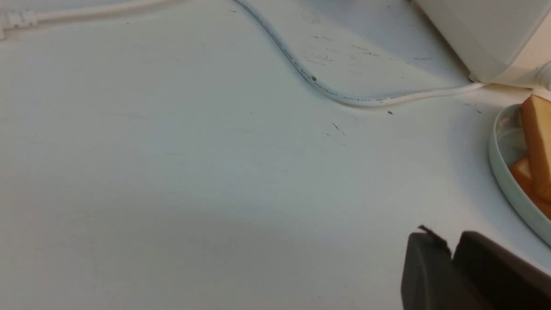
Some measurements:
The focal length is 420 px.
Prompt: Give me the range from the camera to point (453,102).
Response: 36.6 cm.

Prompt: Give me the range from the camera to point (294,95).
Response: 30.4 cm.

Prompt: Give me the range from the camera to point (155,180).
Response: 21.8 cm.

